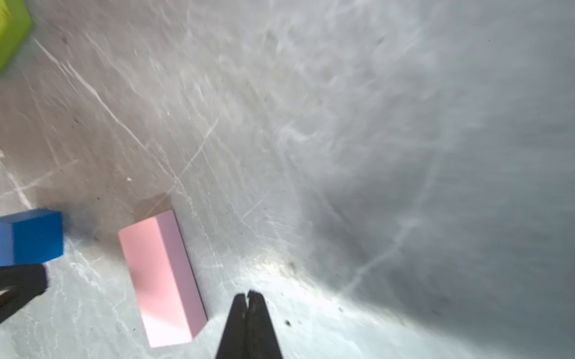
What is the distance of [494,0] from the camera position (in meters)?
0.104

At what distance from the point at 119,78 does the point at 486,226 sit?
0.190 metres

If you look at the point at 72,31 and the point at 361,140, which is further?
the point at 72,31

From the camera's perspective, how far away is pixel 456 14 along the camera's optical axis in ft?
0.353

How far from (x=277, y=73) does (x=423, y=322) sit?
4.47 inches

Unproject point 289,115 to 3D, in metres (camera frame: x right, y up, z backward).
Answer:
(0.000, 0.028, -0.128)

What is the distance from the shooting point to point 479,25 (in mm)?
106

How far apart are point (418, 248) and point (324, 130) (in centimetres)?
5.7

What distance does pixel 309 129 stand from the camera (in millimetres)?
127

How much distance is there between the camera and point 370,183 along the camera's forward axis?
0.405 ft

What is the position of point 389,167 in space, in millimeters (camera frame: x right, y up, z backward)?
(40, 6, -121)

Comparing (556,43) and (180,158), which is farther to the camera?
(180,158)

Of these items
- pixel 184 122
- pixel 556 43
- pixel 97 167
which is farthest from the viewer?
pixel 97 167

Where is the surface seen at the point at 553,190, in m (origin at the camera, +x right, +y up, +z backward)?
(0.088, -0.002, -0.109)

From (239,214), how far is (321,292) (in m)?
0.050

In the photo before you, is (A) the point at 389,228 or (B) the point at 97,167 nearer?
(A) the point at 389,228

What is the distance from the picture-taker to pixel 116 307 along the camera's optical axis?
0.174m

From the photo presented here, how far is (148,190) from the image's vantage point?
15.6 centimetres

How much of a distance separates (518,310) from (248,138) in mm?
118

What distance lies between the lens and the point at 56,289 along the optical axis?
0.189 metres

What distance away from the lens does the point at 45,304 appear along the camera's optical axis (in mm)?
194

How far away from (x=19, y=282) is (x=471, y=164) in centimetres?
20.7

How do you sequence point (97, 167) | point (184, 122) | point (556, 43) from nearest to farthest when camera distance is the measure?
point (556, 43)
point (184, 122)
point (97, 167)
